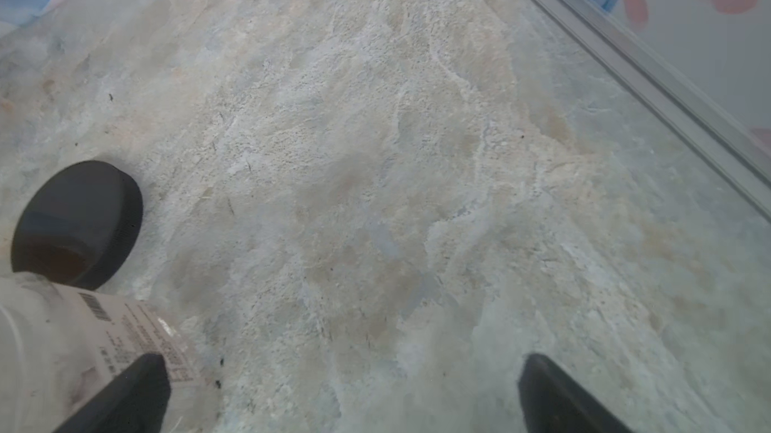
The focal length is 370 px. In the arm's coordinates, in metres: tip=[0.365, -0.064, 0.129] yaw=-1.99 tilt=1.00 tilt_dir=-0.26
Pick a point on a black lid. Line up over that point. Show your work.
Black lid: pixel (78, 222)
Where the gripper would land: (404, 382)
Error right in the picture ≈ -0.224 m
Error up in the picture ≈ 0.093 m
Picture right, in the arm's axes = (cos(yaw), sin(yaw)) = (cos(-1.99), sin(-1.99)) = (-0.407, -0.913)
Picture up, in the arm's axes = (-sin(yaw), cos(yaw)) = (0.913, -0.407)
Move = error right × picture right + error up × picture up = -0.224 × (-0.407, -0.913) + 0.093 × (0.913, -0.407) = (0.176, 0.167) m
Target = tip + move = (0.365, -0.064) + (0.176, 0.167) = (0.541, 0.103) m
Distance to move = √(0.176² + 0.167²) = 0.243 m
Already lined up (within 0.02 m)? 0.243 ≥ 0.02, so no
